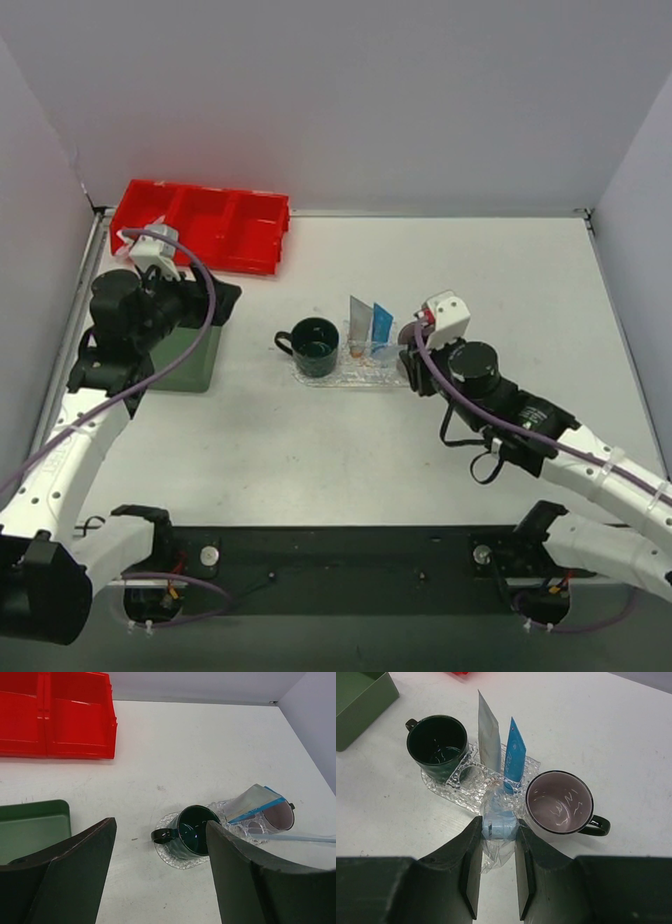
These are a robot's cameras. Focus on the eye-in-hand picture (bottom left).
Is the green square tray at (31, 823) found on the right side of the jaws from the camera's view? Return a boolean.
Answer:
False
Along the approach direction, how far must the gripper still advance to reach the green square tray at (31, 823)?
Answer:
99 millimetres.
